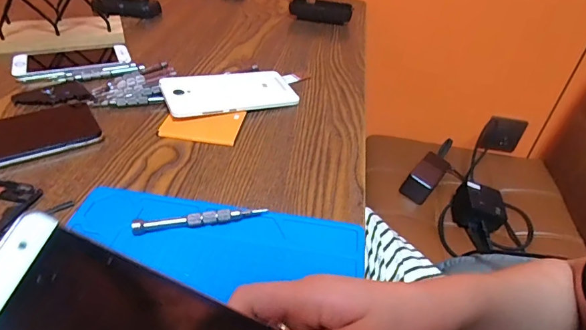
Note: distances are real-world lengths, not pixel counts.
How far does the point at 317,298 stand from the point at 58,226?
0.123 m

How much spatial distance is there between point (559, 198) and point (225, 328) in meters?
0.872

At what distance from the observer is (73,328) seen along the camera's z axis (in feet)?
0.498

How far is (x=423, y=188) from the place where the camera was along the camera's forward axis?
0.790 metres

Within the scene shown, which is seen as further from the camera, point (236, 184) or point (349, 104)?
point (349, 104)

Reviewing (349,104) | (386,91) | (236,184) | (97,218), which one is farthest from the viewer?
(386,91)

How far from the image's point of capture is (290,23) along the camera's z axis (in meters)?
0.703

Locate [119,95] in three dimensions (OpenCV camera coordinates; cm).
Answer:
(-19.8, -7.9, 46.1)

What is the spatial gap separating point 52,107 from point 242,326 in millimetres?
370

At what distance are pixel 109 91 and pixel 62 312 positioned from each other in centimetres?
36.8

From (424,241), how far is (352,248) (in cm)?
48.7

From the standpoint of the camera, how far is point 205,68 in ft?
1.857

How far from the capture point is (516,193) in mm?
850

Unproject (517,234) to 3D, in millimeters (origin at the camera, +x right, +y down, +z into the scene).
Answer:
(429, 133, 775)

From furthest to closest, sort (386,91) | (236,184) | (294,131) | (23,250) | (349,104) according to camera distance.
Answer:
(386,91) > (349,104) > (294,131) > (236,184) > (23,250)

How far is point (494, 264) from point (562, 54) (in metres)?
0.555

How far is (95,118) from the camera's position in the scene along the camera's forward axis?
1.402ft

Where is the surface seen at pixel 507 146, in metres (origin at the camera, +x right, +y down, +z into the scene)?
(0.534, -0.046, 1.010)

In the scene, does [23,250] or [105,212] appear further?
[105,212]

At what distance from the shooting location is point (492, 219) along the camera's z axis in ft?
2.439

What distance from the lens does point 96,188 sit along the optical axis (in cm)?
34.7

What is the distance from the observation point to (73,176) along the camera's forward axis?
1.191ft

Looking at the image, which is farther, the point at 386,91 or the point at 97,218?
the point at 386,91
